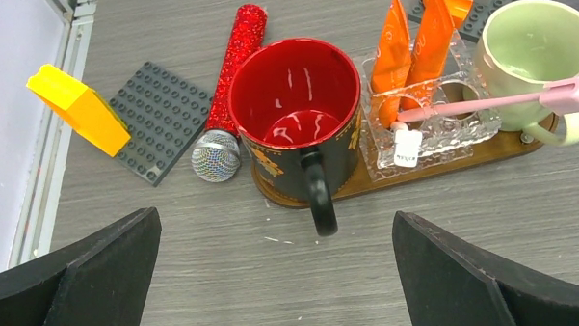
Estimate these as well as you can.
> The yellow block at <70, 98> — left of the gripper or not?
Yes
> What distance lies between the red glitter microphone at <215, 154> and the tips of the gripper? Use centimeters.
27.8
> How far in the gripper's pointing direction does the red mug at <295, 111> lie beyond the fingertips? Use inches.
9.1
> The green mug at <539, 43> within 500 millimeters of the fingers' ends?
Yes
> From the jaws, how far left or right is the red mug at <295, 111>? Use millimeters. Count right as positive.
+17
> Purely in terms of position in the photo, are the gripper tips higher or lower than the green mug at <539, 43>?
Lower
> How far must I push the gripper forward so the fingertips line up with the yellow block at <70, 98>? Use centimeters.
22.7
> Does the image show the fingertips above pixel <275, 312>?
Yes
